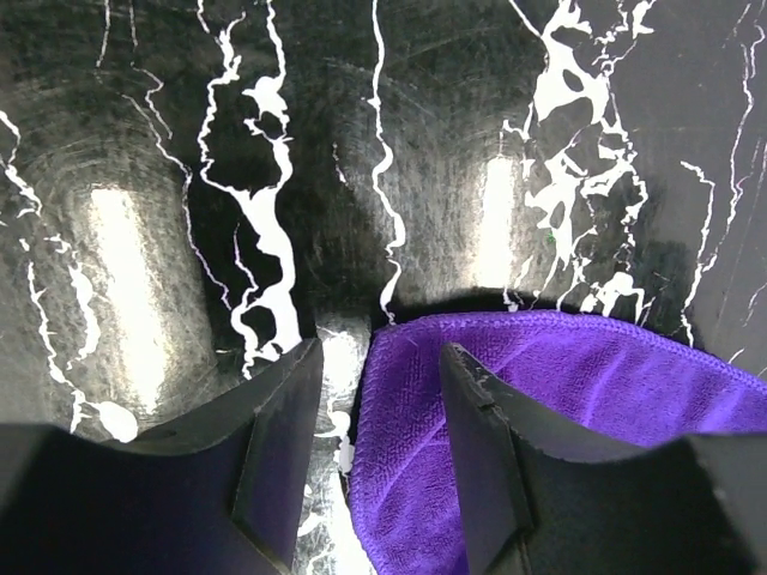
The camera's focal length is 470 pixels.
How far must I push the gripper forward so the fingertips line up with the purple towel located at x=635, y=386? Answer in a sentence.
Measured along the approach axis, the fingertips are short of the purple towel located at x=635, y=386 by 1.6 centimeters.
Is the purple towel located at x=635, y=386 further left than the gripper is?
no
